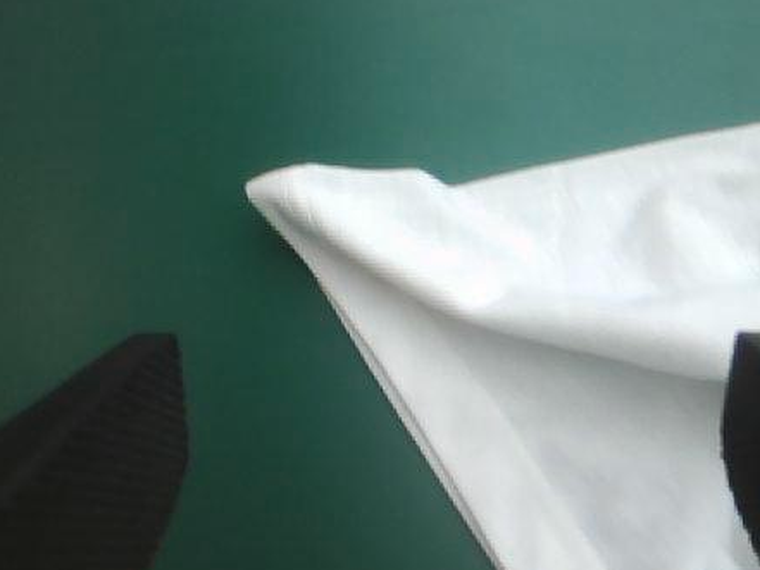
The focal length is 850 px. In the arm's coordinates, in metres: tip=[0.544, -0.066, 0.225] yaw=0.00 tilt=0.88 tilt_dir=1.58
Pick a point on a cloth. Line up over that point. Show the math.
Cloth: pixel (545, 317)
Spot straight below the gripper: (472, 523)
Offset right in the picture ≈ 0.025 m
Offset up in the picture ≈ 0.058 m
Picture right, in the arm's axes = (cos(yaw), sin(yaw)) = (cos(0.00), sin(0.00)) = (1.000, 0.000)
Picture up, in the arm's axes = (-sin(yaw), cos(yaw)) = (0.000, 1.000)
Move = offset right × picture right + offset up × picture up = 0.025 × (1.000, 0.000) + 0.058 × (0.000, 1.000) = (0.025, 0.058) m
Goal = tip + move = (0.544, -0.066) + (0.025, 0.058) = (0.569, -0.008) m
Distance to move = √(0.025² + 0.058²) = 0.063 m
Lined up to begin with (within 0.02 m)? 0.063 ≥ 0.02, so no
